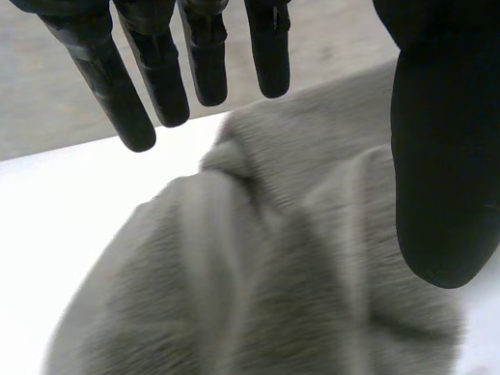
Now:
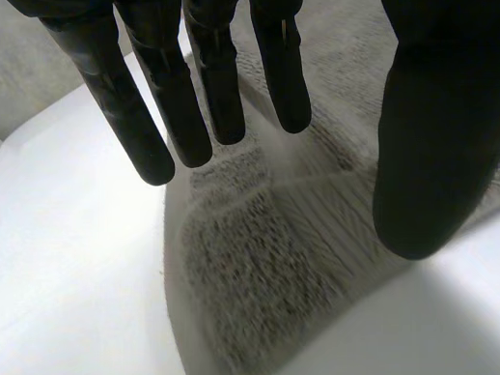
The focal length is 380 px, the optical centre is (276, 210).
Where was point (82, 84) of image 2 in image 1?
[12, 159]
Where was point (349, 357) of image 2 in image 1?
out of view
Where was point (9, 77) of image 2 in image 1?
out of view
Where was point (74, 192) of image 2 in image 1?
out of view
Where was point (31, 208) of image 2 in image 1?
out of view
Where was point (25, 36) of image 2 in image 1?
out of view
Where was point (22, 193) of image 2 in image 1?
out of view
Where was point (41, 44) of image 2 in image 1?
out of view
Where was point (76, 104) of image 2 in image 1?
out of view
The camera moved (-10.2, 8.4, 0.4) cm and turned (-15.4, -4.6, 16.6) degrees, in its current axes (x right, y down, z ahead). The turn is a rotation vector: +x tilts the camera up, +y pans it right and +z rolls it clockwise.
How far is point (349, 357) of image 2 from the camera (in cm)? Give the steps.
Same point in image 1: out of view, so can't triangulate
Estimated depth ≈ 16.4 cm
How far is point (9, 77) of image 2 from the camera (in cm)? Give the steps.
Same point in image 1: out of view, so can't triangulate
Estimated depth ≈ 61.8 cm
